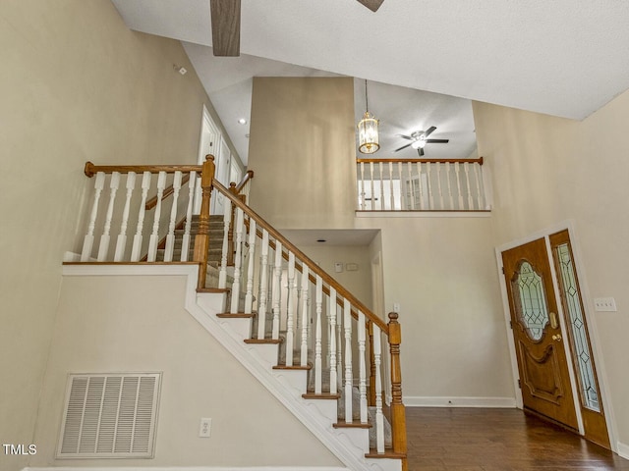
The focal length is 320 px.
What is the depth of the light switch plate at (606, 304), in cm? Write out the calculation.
Edges: (594, 304), (616, 304)
True span ≈ 19.2 cm
Span in pixels = 616 - 594 = 22 px
Distance from the camera = focal length * true span / span in pixels = 320 * 19.2 / 22 = 279.3 cm
